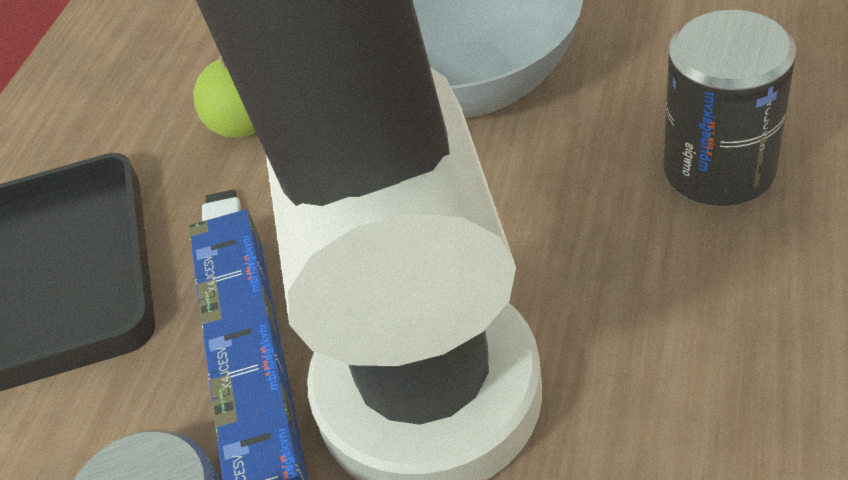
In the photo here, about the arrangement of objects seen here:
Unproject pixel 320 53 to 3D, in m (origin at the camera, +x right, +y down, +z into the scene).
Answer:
(-0.037, -0.067, 0.372)

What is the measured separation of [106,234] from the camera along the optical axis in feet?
2.434

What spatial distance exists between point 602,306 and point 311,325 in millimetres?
246

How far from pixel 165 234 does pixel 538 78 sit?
0.288 meters

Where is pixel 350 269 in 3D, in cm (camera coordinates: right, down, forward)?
(-3.1, 1.2, 43.5)

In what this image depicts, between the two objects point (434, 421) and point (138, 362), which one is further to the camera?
point (138, 362)

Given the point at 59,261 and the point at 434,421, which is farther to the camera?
the point at 59,261

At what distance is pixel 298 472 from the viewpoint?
21.78 inches

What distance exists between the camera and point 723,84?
60.2cm

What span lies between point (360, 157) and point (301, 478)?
22.1cm

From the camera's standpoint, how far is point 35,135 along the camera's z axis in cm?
83.3

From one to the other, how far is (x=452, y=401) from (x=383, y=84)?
0.725 ft

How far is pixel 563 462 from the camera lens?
0.576 meters

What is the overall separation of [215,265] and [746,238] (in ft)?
1.122

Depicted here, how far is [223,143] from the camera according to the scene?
79.4 cm

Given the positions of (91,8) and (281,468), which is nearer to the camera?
(281,468)

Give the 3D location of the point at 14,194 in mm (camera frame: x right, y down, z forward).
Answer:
(-308, -34, 774)

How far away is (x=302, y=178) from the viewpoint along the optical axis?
16.79 inches

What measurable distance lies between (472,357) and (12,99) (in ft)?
1.725

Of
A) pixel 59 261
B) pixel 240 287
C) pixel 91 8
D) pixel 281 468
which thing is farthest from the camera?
pixel 91 8

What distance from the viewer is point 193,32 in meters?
0.896

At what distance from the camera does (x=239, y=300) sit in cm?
63.8

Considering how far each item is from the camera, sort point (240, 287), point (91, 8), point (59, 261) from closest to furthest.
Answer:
point (240, 287) < point (59, 261) < point (91, 8)
